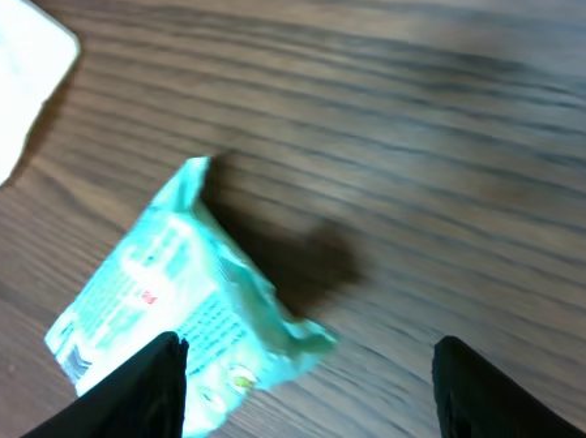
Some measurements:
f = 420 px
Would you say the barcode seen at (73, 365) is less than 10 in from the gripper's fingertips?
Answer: yes
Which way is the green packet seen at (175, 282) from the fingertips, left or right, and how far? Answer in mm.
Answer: left: 47 mm
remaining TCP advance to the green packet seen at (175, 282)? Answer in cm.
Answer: approx. 4.1 cm
